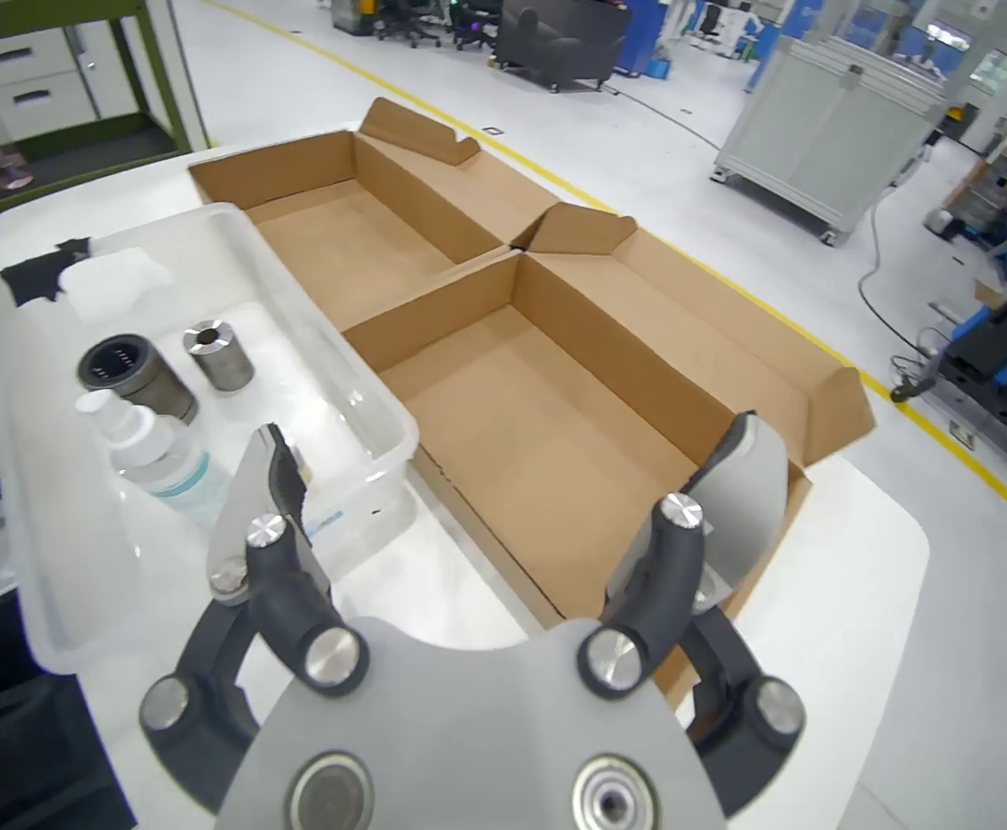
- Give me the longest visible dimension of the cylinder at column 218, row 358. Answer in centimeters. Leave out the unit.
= 6.2
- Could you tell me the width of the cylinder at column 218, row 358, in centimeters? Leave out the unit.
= 3.7
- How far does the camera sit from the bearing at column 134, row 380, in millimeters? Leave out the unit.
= 252
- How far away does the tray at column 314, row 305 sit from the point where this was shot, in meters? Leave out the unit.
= 0.266
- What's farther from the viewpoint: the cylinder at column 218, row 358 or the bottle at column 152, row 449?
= cylinder
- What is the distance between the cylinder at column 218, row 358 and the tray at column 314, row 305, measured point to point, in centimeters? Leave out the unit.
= 10.4
